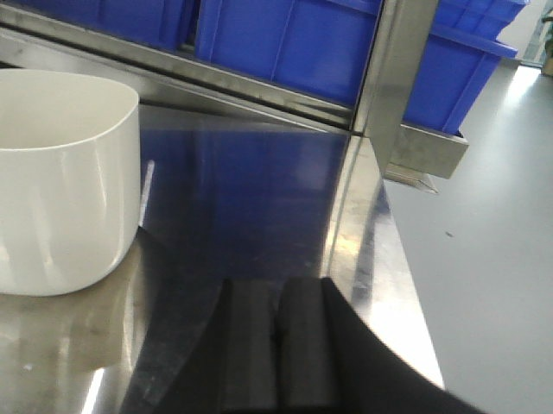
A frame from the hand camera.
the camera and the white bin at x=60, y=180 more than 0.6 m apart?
no
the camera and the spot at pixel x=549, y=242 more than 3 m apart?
no
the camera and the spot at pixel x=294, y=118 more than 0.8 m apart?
no
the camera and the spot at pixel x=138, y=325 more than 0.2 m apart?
yes
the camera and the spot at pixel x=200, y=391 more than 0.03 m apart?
yes
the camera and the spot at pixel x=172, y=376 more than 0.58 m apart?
no
